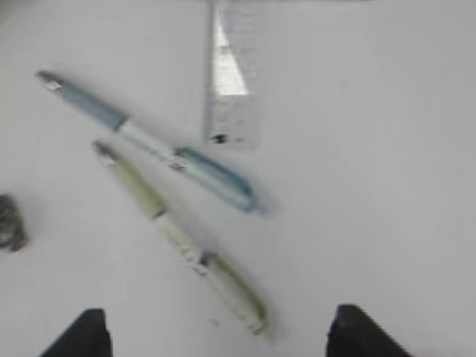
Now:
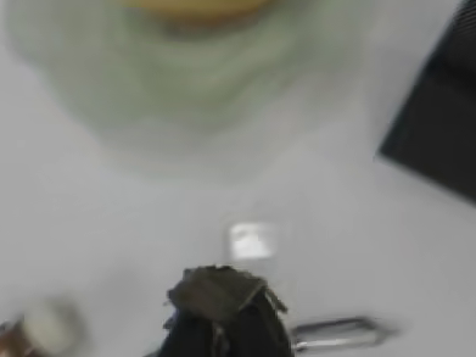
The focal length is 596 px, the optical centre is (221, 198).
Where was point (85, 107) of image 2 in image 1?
out of view
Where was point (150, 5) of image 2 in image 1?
out of view
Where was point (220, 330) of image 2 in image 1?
on the gripper
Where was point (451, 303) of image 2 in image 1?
out of view
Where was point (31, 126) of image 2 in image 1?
out of view
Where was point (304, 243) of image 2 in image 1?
out of view
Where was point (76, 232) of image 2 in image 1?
out of view
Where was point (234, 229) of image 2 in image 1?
out of view
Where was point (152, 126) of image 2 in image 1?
out of view
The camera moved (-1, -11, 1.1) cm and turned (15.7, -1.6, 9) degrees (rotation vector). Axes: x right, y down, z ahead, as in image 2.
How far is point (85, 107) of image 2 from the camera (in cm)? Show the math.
Match in image 1: out of view, so can't triangulate
Estimated depth ≈ 38.9 cm
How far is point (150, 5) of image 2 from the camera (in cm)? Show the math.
Match in image 1: out of view, so can't triangulate
Estimated depth ≈ 34.7 cm
